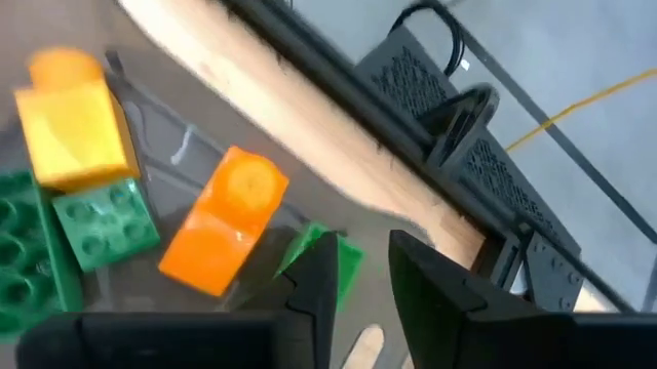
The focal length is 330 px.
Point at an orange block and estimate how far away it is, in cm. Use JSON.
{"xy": [240, 199], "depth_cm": 13.1}
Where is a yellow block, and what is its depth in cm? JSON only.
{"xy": [76, 131], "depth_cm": 13.2}
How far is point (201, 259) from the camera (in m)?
0.144
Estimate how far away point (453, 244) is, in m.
0.234
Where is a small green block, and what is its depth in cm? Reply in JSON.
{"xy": [350, 254], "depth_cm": 16.1}
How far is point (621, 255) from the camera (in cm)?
168.7
